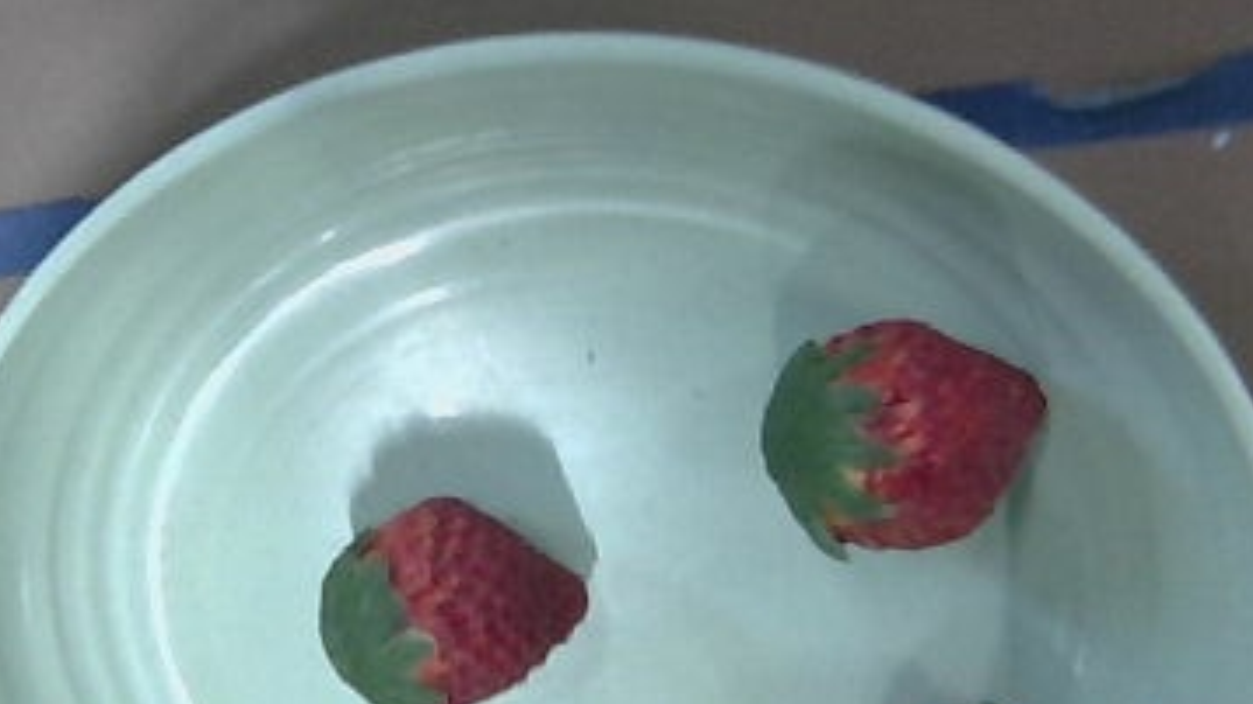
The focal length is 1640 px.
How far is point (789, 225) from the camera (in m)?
0.213
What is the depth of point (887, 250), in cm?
21.2
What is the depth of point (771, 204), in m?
0.211
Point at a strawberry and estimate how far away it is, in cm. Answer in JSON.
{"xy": [446, 604], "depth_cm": 22.3}
